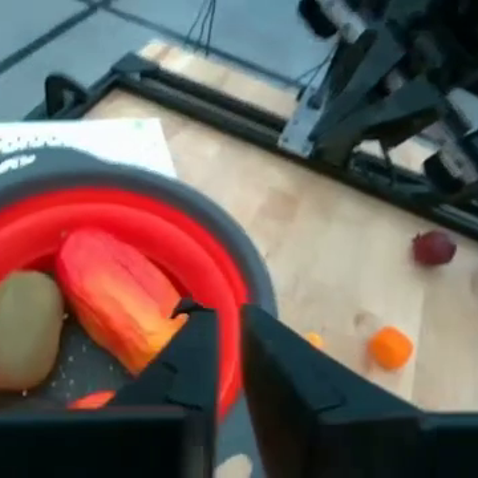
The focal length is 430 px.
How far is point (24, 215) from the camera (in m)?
0.281
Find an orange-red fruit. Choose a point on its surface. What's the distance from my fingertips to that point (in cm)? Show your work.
Where the fingertips would meet: pixel (225, 318), depth ≈ 11.0 cm
Orange-red fruit: pixel (118, 295), depth ≈ 25.5 cm
Ahead = object depth − fingertip depth = 25.5 − 11.0 = 14.5 cm
Right of the fingertips ≈ -4.9 cm
Down from the fingertips ≈ 1.2 cm
Total distance = √(ahead² + right² + down²) = √(14.5² + (-4.9)² + 1.2²) = 15.4 cm
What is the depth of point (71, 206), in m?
0.293
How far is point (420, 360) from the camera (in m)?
0.484
